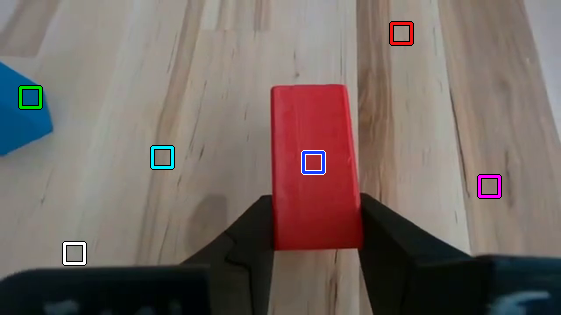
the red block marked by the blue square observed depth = 10 centimeters
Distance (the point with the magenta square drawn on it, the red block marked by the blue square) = 8 centimeters
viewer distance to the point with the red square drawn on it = 15 centimeters
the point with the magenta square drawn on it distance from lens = 12 centimeters
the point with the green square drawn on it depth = 14 centimeters
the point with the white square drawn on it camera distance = 13 centimeters
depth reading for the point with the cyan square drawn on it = 14 centimeters
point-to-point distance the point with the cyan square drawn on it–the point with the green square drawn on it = 8 centimeters
